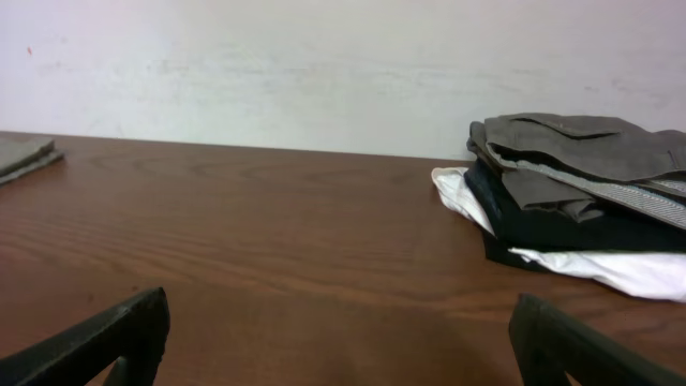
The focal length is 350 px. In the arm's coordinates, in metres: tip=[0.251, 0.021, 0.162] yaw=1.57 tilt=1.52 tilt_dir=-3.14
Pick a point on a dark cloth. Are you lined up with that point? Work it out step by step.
Dark cloth: at (543, 231)
Where the gripper would land if lowered vertically: below the image
Offset right in the image ≈ 0.195 m
Offset up in the image ≈ 0.222 m
Image right, in the arm's axes = (cos(yaw), sin(yaw)) = (cos(1.57), sin(1.57)) = (0.001, 1.000)
Image up, in the arm's axes = (-sin(yaw), cos(yaw)) = (-1.000, 0.001)
Move = offset right × image right + offset up × image up = 0.195 × (0.001, 1.000) + 0.222 × (-1.000, 0.001) = (-0.222, 0.195) m
New position = tip + move = (0.251, 0.021) + (-0.222, 0.195) = (0.029, 0.216) m
Length of the move = √((-0.222)² + 0.195²) = 0.295 m
Lined up (within 0.02 m)? 0.295 ≥ 0.02, so no
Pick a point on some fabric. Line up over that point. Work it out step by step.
Fabric: at (646, 275)
Where the gripper would land if lowered vertically: below the image
Offset right in the image ≈ 0.271 m
Offset up in the image ≈ 0.179 m
Image right, in the arm's axes = (cos(yaw), sin(yaw)) = (cos(1.57), sin(1.57)) = (0.001, 1.000)
Image up, in the arm's axes = (-sin(yaw), cos(yaw)) = (-1.000, 0.001)
Move = offset right × image right + offset up × image up = 0.271 × (0.001, 1.000) + 0.179 × (-1.000, 0.001) = (-0.179, 0.271) m
New position = tip + move = (0.251, 0.021) + (-0.179, 0.271) = (0.072, 0.292) m
Length of the move = √((-0.179)² + 0.271²) = 0.325 m
Lined up already (within 0.02 m)? 0.325 ≥ 0.02, so no
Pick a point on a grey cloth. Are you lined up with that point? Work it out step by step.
Grey cloth: at (601, 146)
Where the gripper would land if lowered vertically: below the image
Offset right in the image ≈ 0.279 m
Offset up in the image ≈ 0.291 m
Image right, in the arm's axes = (cos(yaw), sin(yaw)) = (cos(1.57), sin(1.57)) = (0.001, 1.000)
Image up, in the arm's axes = (-sin(yaw), cos(yaw)) = (-1.000, 0.001)
Move = offset right × image right + offset up × image up = 0.279 × (0.001, 1.000) + 0.291 × (-1.000, 0.001) = (-0.291, 0.279) m
New position = tip + move = (0.251, 0.021) + (-0.291, 0.279) = (-0.040, 0.300) m
Length of the move = √((-0.291)² + 0.279²) = 0.403 m
Lined up (within 0.02 m)? 0.403 ≥ 0.02, so no
